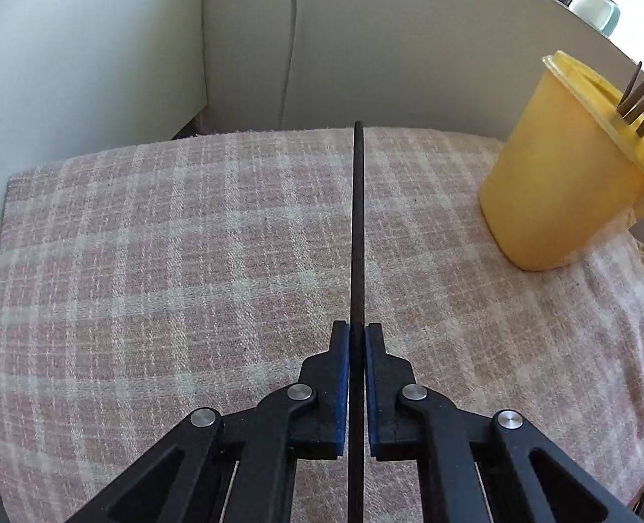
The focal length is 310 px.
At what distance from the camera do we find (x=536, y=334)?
181 mm

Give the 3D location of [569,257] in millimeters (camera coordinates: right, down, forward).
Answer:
(199, -2, 192)

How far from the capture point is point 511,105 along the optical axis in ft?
0.968

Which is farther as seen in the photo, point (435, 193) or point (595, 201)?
point (435, 193)

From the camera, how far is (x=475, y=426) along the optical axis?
0.216 feet

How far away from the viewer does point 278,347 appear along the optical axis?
0.539 ft

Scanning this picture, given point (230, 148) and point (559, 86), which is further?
point (230, 148)

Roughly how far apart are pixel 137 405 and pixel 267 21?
16.75 inches

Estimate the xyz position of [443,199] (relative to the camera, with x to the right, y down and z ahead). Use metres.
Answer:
(0.097, -0.050, 0.233)

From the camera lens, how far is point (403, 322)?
0.587 ft

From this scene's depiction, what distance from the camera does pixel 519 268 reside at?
207mm

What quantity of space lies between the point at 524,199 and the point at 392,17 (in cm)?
26.0

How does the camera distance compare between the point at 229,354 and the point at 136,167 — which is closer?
the point at 229,354

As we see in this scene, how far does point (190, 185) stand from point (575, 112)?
25.5 cm

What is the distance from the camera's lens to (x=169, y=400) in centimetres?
14.1

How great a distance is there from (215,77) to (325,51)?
19.3 centimetres

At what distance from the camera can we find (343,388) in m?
0.084
